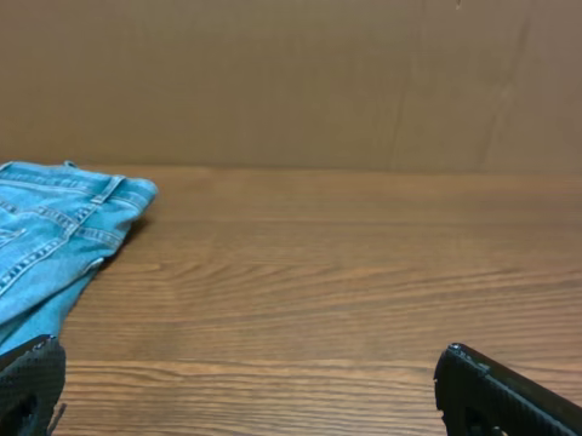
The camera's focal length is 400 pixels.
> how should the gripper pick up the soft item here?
pinch a fold of the fabric
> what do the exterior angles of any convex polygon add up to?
they always add up to 360 degrees, taking one at each corner.
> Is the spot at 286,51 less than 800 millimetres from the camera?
yes
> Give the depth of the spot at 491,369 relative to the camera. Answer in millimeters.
81
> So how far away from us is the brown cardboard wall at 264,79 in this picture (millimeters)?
554
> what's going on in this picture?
a piece of blue denim clothing lies at the left of a wood-grain surface, with a plain brown wall behind it and dark gripper fingers at the bottom corners.
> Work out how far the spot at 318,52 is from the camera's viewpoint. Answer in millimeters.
540
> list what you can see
denim garment, wood-grain surface, brown wall, gripper fingers
